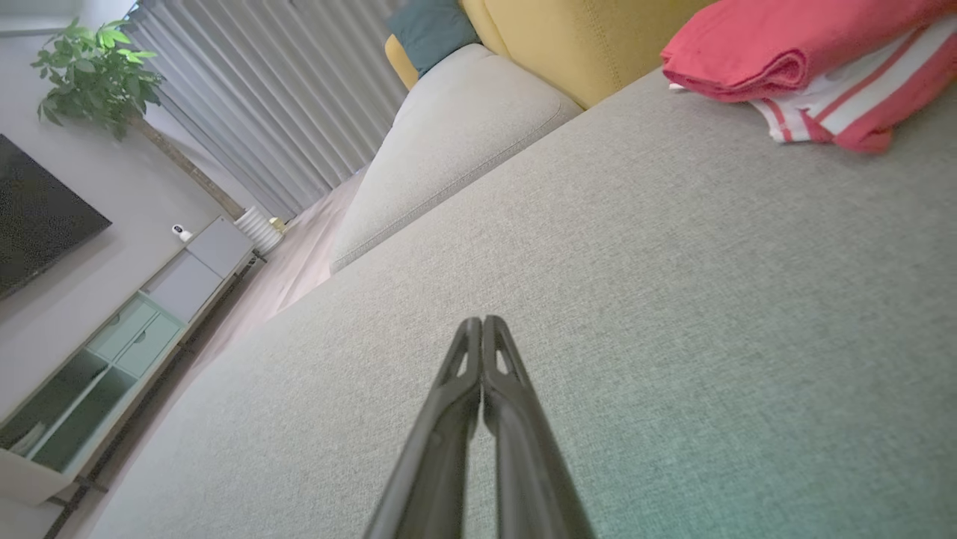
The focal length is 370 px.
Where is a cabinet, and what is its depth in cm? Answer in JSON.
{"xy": [134, 322], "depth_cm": 198.0}
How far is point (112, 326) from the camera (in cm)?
187.3
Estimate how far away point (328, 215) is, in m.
2.974
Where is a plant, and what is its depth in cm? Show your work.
Pixel: (96, 68)
Endpoints: (96, 30), (97, 128)
Apparent size = √((97 - 96)² + (128 - 30)²) = 98 px
Physical size ≈ 68.0 cm
Depth = focal length · physical size / apparent size = 370 · 68.0 / 98 = 256.7 cm
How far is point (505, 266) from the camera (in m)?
0.252
